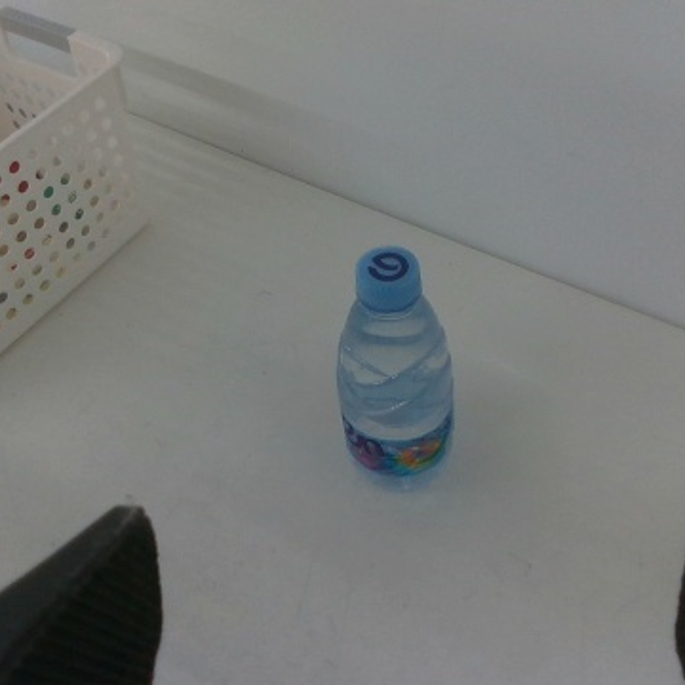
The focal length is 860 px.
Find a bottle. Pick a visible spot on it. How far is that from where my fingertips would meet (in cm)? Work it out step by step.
Where the fingertips would meet: at (413, 579), depth ~ 11.9 cm
Bottle: at (396, 371), depth ~ 44.0 cm
Forward = object depth - fingertip depth = 44.0 - 11.9 = 32.1 cm
Right of the fingertips ~ 1.1 cm
Down from the fingertips ~ -1.9 cm
Straight-line distance = sqrt(forward**2 + right**2 + down**2) = sqrt(32.1**2 + 1.1**2 + (-1.9)**2) = 32.2 cm
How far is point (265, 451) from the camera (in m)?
0.542
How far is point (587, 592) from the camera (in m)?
0.471
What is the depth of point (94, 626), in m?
0.097
